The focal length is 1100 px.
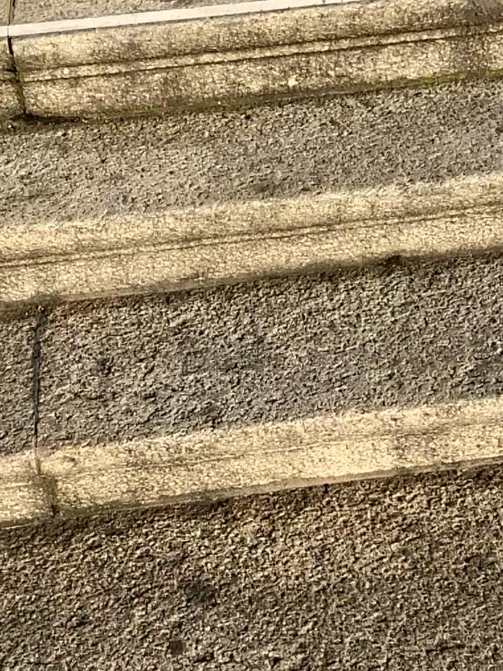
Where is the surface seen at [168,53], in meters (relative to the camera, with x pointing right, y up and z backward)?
(-0.12, 0.42, -1.68)

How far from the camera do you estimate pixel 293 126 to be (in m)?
1.68

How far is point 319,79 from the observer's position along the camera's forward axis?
5.67ft

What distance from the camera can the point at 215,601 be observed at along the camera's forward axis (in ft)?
4.08

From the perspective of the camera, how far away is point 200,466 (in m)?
1.33

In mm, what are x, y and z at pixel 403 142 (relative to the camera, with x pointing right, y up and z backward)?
(219, 278, -1630)

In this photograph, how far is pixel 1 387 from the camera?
54.6 inches

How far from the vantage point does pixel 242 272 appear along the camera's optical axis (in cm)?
154

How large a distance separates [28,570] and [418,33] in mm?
997

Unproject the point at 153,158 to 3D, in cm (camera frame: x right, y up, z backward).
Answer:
(-14, 25, -161)

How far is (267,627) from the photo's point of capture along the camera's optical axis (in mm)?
1202

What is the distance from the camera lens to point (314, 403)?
1318 mm

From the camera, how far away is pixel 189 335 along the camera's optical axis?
1472mm
